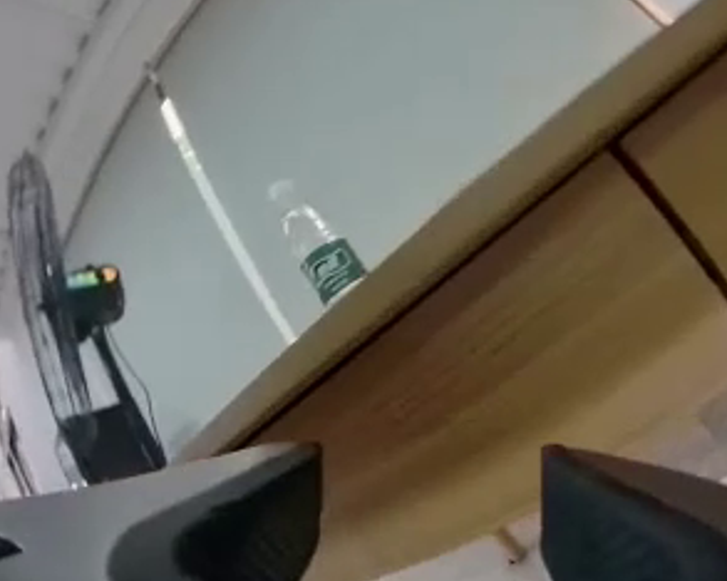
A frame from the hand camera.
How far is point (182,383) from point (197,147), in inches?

~53.7 inches

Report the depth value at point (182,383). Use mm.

~2192 millimetres

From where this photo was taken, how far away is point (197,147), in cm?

~195.5 centimetres

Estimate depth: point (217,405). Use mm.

~2057 millimetres

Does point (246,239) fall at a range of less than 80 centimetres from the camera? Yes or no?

no

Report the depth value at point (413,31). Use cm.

~131.5 centimetres

